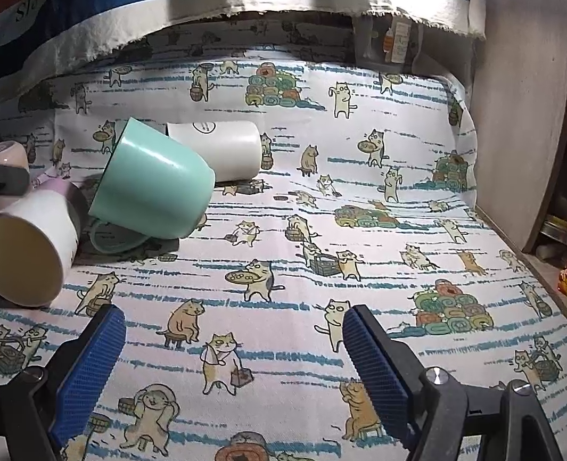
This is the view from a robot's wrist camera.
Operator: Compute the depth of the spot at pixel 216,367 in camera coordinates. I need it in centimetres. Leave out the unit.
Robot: 18.0
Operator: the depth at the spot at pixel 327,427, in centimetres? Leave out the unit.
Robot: 15.4
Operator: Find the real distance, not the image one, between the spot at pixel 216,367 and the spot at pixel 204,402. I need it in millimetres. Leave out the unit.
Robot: 25
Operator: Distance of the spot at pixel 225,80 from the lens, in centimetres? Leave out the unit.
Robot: 40.9
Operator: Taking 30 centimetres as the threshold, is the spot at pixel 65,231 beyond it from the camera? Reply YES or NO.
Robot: NO
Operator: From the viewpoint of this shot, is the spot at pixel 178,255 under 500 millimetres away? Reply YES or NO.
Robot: YES
